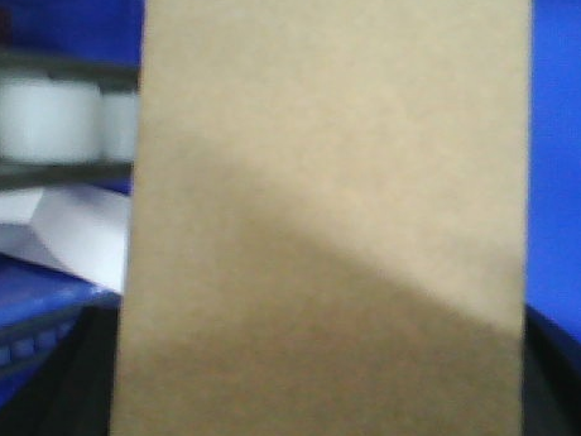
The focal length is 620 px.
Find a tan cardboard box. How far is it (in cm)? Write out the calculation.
Location: (325, 300)
Endpoints: (136, 193), (524, 203)
Size in pixels = sqrt((524 - 136)^2 + (203 - 193)^2) = 388 px
Physical size ≈ 4.9 cm
Distance from the camera = focal length * physical size / size in pixels = 620 * 4.9 / 388 = 7.8 cm
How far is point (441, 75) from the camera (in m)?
0.078
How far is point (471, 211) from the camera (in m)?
0.077
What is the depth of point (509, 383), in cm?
7.6
